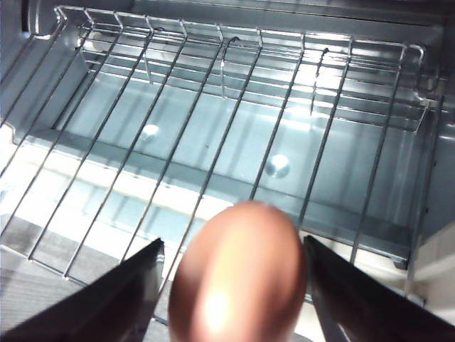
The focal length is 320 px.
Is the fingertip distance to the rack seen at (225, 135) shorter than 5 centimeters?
no
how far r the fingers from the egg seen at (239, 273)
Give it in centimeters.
2.1 centimeters
